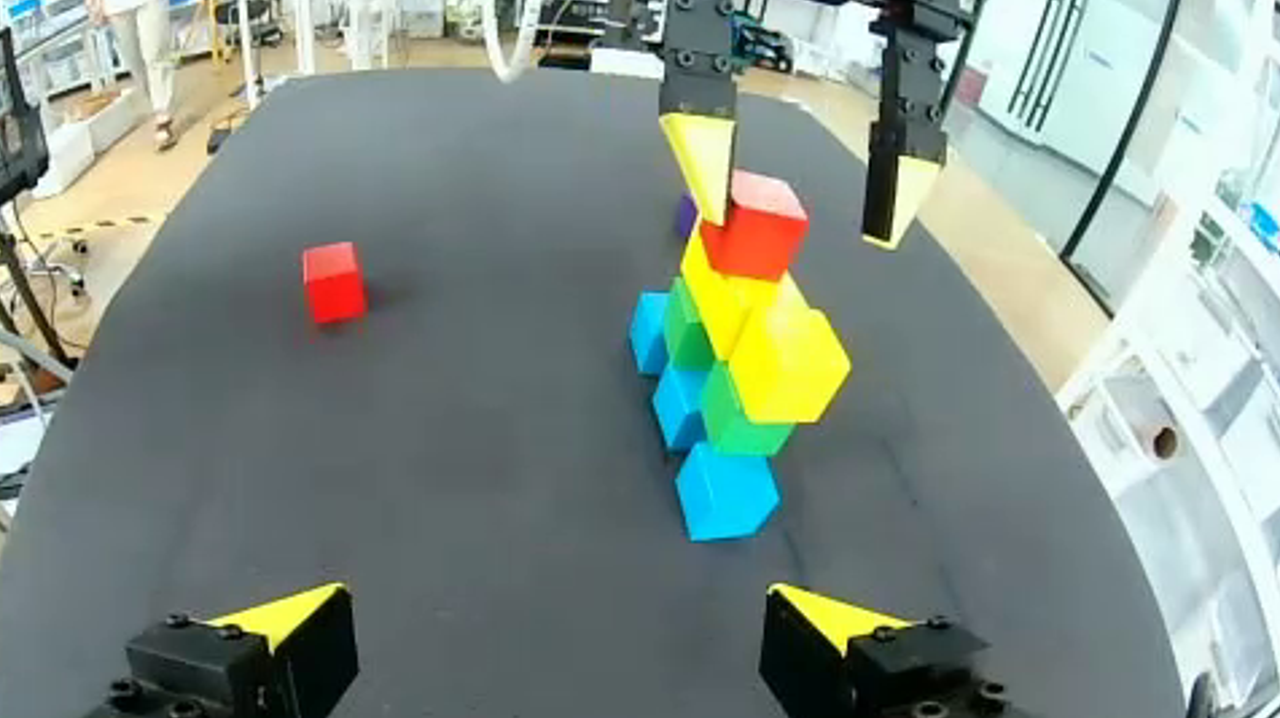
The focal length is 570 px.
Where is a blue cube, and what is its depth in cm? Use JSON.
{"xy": [727, 493], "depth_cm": 21.4}
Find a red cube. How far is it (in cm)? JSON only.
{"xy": [332, 264], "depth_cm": 27.4}
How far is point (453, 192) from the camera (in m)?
0.389
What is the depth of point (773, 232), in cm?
19.0
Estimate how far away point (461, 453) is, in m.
0.244
